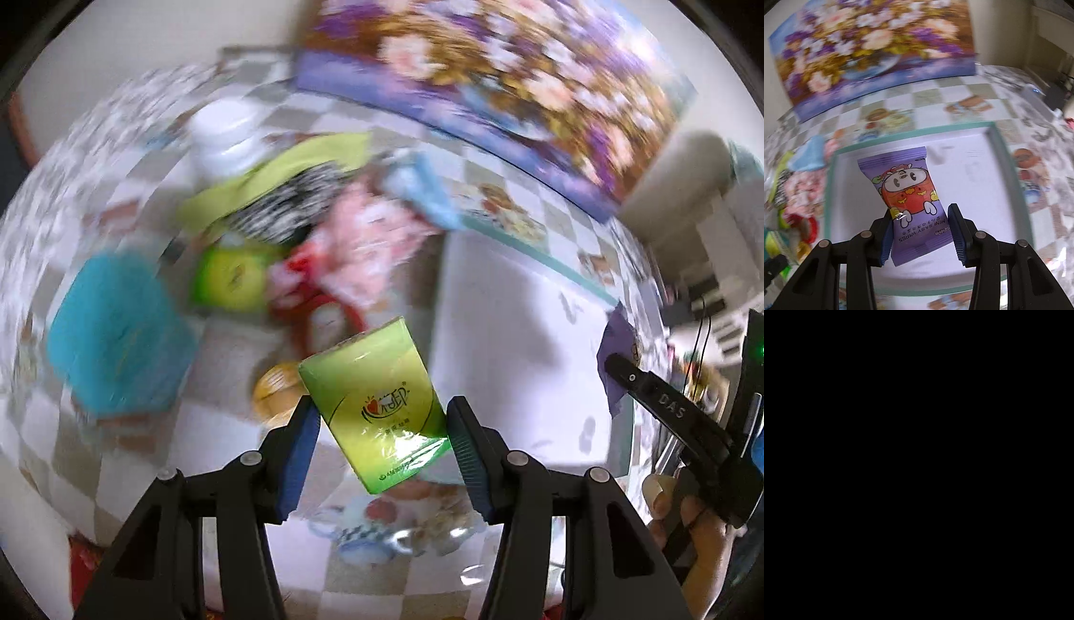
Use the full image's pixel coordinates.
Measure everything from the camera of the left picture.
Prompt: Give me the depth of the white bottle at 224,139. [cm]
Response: 14.8 centimetres

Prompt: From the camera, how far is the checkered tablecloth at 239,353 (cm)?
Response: 19.8 centimetres

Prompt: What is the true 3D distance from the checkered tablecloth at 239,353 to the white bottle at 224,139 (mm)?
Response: 156 millimetres

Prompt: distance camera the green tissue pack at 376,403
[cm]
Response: 10.7 centimetres

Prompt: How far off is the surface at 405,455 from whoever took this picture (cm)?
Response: 10.9 centimetres

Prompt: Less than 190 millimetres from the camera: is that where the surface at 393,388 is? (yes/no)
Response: yes

